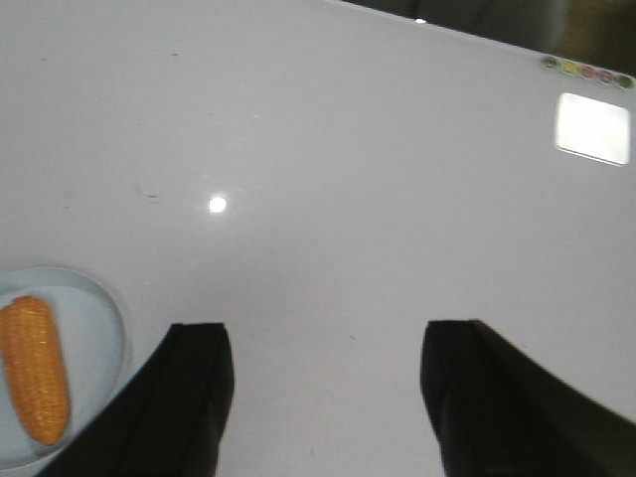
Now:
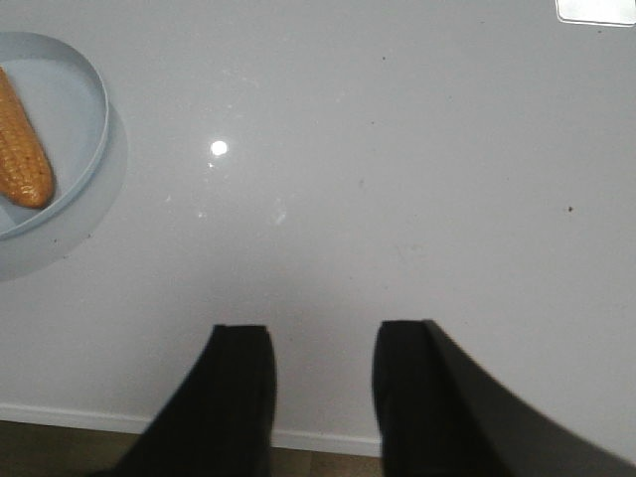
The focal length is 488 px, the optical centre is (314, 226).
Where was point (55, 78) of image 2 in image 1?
[87, 309]
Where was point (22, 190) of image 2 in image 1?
[44, 433]
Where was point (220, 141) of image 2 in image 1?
hidden
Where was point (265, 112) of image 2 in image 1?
[250, 374]
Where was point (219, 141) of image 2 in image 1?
hidden
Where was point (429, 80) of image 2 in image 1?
[384, 367]
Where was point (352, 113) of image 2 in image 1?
[318, 387]
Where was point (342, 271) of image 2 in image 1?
out of view
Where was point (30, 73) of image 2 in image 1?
[67, 300]
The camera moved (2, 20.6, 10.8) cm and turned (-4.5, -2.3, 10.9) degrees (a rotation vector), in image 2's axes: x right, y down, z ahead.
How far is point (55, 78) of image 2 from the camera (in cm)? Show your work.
Same point in image 1: (87, 309)
Lens distortion: small
With the camera's turn undone = (87, 309) rotated by (4.5, 2.3, -10.9) degrees = (129, 307)
Parallax in y = 307 − 78 = 229 px
Pixels from centre = 307 − 226 = 81 px
Depth = (focal length × move down − pixels from centre × move ahead) / parallax = (488 × 20.6 − 81 × 10.8) / 229 = (10052.8 − 874.8) / 229 = 9178 / 229 = 40.1 cm
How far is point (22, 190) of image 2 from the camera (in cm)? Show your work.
Same point in image 1: (44, 433)
Lens distortion: small
With the camera's turn undone = (44, 433) rotated by (4.5, 2.3, -10.9) degrees = (115, 428)
Parallax in y = 428 − 190 = 238 px
Pixels from centre = 428 − 226 = 202 px
Depth = (focal length × move down − pixels from centre × move ahead) / parallax = (488 × 20.6 − 202 × 10.8) / 238 = (10052.8 − 2181.6) / 238 = 7871.2 / 238 = 33.1 cm
